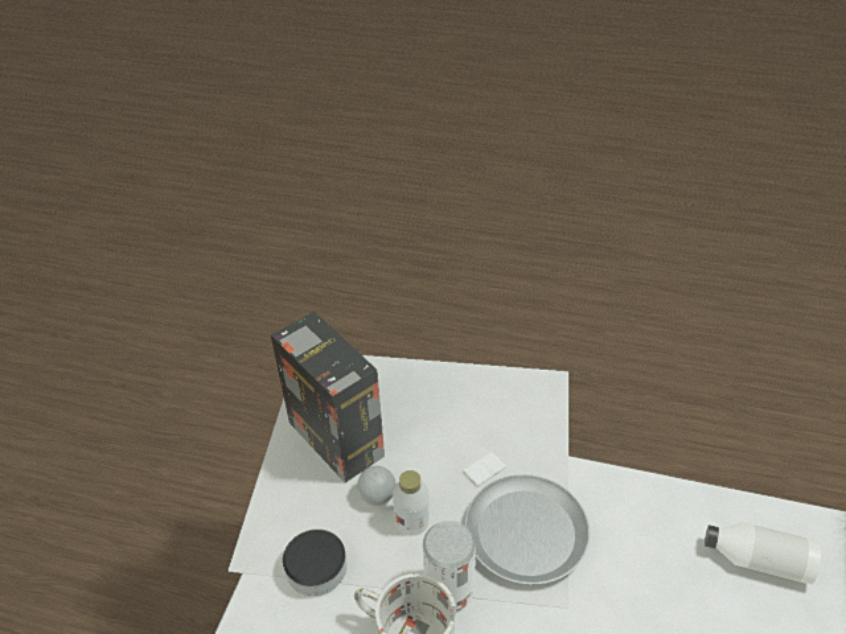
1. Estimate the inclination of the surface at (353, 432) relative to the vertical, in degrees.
about 0°
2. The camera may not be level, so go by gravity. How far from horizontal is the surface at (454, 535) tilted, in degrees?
about 0°
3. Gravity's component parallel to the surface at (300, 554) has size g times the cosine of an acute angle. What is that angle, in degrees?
about 90°
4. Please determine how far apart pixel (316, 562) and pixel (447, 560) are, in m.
about 0.20 metres
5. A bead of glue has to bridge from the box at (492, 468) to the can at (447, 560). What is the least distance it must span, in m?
about 0.14 metres
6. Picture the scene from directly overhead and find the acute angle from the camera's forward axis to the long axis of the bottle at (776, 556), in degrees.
about 71°
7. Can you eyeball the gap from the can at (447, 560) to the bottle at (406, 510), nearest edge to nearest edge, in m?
about 0.06 metres
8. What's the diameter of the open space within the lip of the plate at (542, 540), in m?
about 0.17 metres
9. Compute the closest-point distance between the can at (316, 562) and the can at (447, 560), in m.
about 0.11 metres
